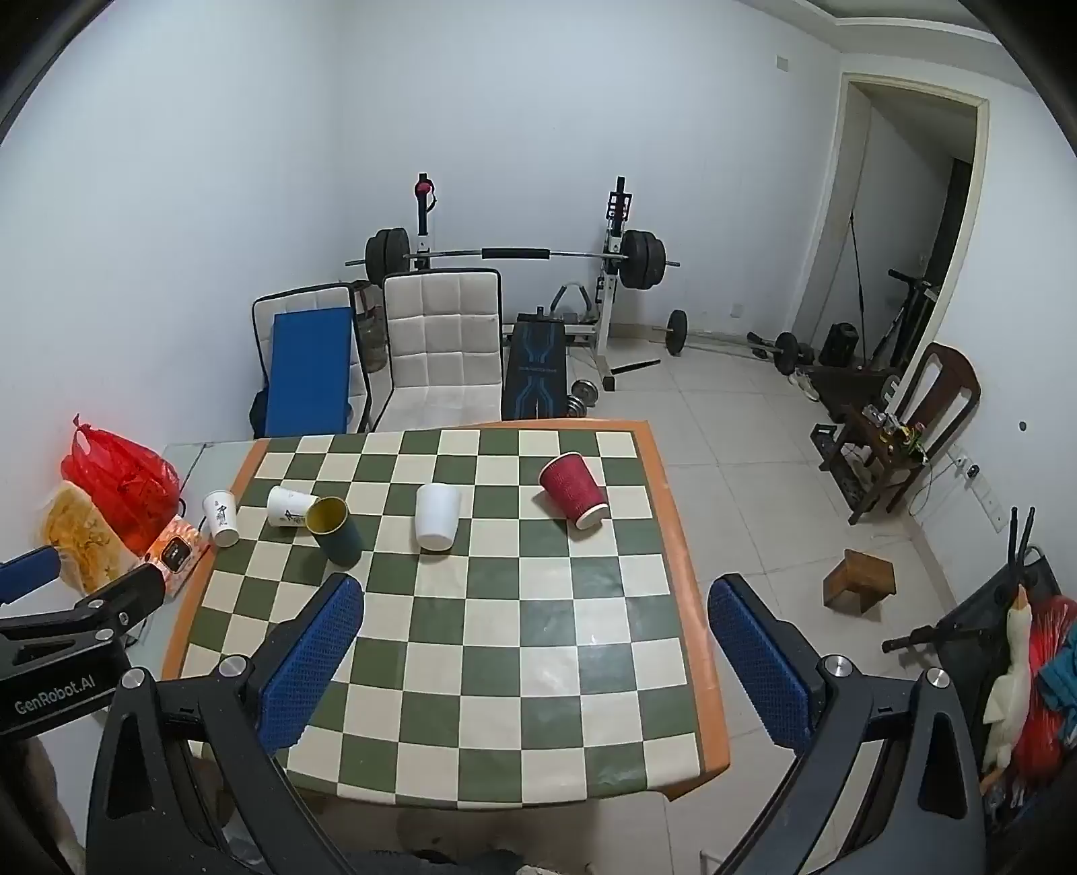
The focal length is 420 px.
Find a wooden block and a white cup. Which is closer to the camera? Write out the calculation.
Wooden block: at (865, 575), depth ≈ 115.8 cm
White cup: at (435, 499), depth ≈ 63.0 cm
Compare the depths: 63.0 < 115.8
Answer: white cup
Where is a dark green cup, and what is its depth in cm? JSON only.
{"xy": [330, 523], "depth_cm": 58.4}
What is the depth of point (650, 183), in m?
1.92
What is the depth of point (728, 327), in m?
2.65
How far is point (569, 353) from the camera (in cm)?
245.2
